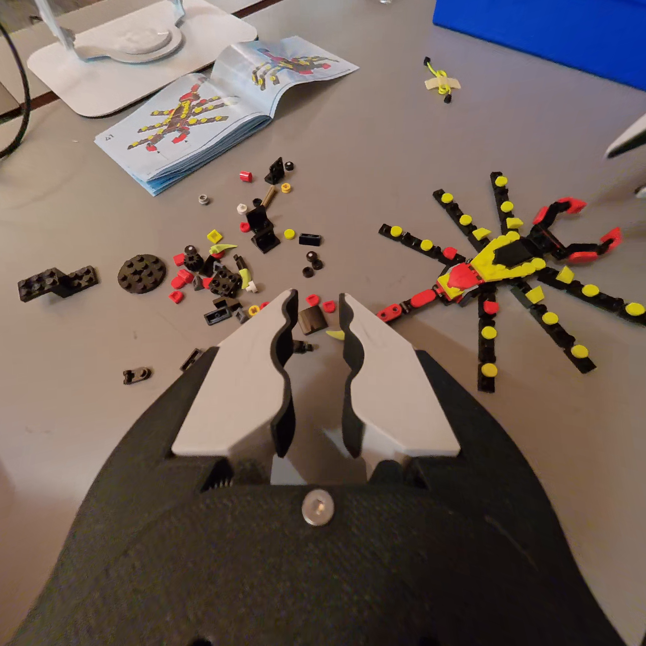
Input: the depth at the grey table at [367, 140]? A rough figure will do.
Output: 25 centimeters
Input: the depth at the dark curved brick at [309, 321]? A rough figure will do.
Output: 18 centimeters
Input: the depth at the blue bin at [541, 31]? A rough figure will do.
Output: 28 centimeters
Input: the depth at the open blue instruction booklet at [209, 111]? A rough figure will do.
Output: 25 centimeters
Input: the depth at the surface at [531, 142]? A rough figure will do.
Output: 25 centimeters
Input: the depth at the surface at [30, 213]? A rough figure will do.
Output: 22 centimeters
